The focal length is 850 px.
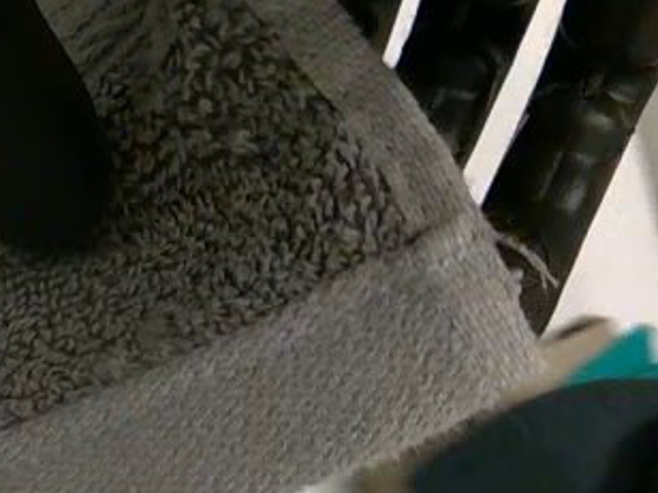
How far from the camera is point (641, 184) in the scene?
617 mm

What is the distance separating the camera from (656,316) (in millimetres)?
585

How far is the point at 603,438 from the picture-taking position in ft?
0.71

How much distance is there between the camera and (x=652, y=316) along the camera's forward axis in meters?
0.58
